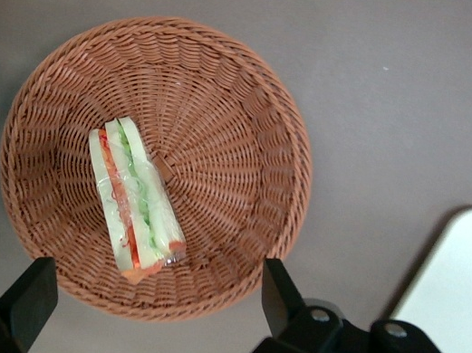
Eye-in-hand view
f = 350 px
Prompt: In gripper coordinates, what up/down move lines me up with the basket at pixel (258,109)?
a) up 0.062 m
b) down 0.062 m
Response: a

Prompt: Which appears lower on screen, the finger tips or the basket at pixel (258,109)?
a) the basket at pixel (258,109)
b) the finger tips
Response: b

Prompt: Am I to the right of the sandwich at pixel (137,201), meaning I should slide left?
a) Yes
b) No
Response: a

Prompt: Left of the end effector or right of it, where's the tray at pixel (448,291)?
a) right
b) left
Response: a

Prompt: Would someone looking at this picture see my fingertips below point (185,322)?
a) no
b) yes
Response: a

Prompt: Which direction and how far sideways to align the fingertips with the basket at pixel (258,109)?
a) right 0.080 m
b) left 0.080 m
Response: a

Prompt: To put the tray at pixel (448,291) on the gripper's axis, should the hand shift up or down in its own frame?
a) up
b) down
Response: b

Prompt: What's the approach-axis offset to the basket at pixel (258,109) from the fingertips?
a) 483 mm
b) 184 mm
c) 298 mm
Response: b

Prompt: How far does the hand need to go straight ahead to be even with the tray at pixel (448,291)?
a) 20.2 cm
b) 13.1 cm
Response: a

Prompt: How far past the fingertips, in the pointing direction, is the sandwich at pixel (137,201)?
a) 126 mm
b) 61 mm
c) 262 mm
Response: a

